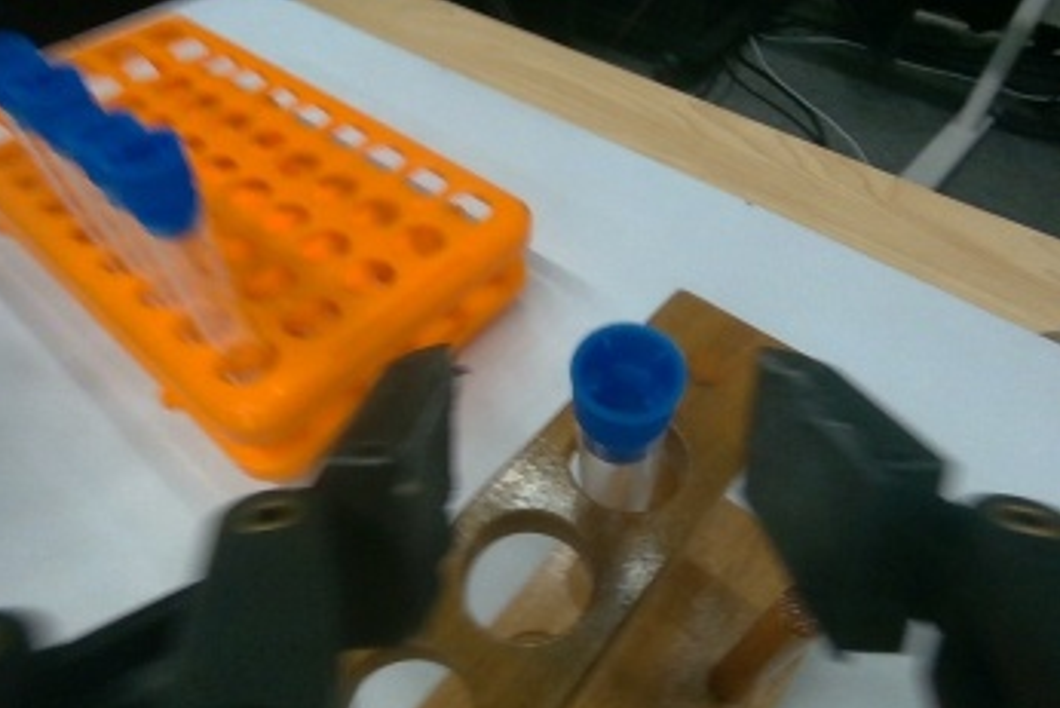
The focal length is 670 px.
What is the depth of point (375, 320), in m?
0.20
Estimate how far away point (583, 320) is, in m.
0.26
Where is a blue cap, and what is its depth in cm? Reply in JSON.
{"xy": [629, 363], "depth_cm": 9.6}
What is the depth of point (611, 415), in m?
0.09
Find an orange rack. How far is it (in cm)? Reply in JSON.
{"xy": [372, 240], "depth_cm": 22.2}
